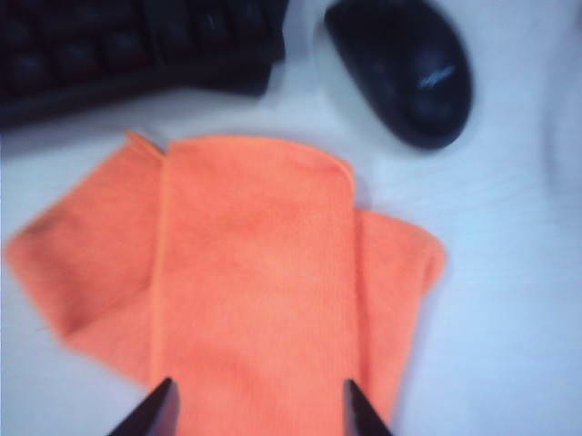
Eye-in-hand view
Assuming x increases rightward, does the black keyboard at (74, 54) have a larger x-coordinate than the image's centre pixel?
no
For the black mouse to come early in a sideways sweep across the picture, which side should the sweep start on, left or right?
right
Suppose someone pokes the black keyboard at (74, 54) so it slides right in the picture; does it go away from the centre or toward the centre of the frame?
toward the centre
